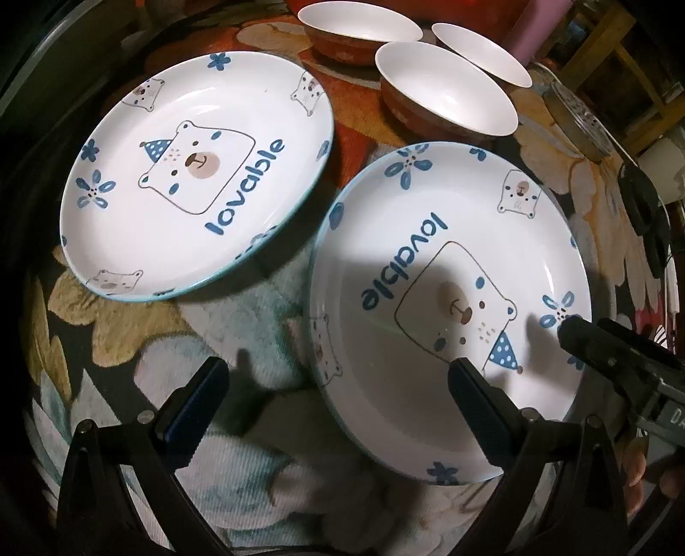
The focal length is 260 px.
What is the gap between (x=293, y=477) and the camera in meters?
0.117

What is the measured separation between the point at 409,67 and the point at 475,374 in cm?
20.7

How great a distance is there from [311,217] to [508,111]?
6.65 inches

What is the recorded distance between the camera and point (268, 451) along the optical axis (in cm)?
11.9

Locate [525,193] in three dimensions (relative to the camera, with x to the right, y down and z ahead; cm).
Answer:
(12.2, -6.1, 13.5)

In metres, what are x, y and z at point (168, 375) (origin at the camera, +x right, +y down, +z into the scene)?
(-0.098, 0.051, 0.120)

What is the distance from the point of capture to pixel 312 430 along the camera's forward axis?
124mm

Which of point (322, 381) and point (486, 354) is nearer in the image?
point (322, 381)

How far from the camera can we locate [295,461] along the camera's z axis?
0.119m

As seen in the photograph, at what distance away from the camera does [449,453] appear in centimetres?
11.2

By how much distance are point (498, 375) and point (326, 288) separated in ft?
0.386

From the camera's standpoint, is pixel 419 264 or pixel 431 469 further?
pixel 419 264

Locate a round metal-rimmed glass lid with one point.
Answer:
(577, 119)

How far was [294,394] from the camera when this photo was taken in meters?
0.127

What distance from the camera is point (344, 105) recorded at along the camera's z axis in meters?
0.167

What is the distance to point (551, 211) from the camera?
0.130 meters

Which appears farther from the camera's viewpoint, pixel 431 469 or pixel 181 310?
pixel 181 310

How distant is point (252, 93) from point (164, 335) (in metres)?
0.169
